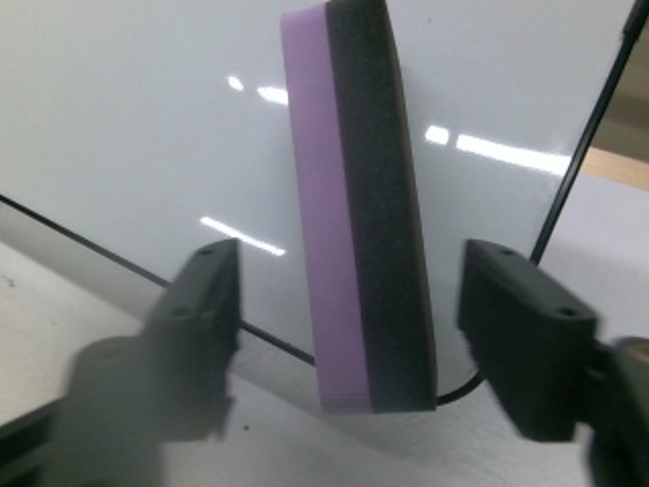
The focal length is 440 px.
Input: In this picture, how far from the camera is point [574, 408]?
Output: ~3.0 inches
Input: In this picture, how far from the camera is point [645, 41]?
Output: ~45.5 inches
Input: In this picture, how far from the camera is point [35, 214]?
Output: ~7.7 inches
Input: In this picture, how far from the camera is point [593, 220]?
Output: ~11.4 inches
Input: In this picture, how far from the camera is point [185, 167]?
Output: ~6.8 inches
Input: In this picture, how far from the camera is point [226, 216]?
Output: ~6.6 inches
